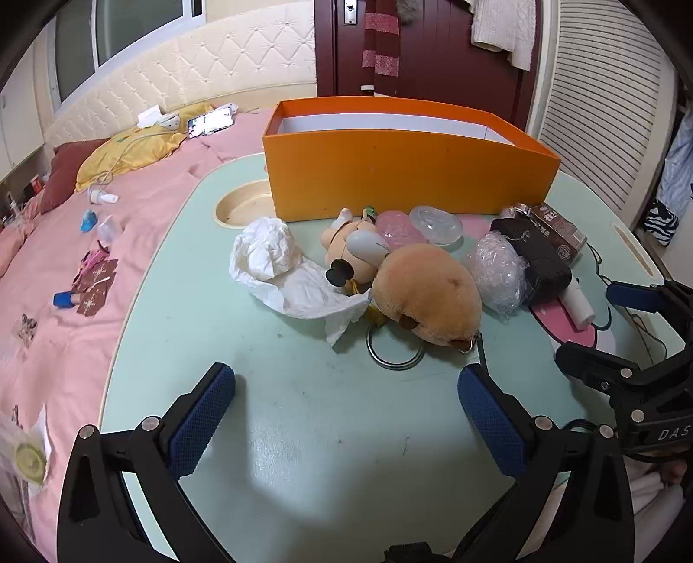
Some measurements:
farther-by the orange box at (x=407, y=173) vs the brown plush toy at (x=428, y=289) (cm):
5
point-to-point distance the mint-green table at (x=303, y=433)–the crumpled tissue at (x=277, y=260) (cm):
8
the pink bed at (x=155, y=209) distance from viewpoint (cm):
38
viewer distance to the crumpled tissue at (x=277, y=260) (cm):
12
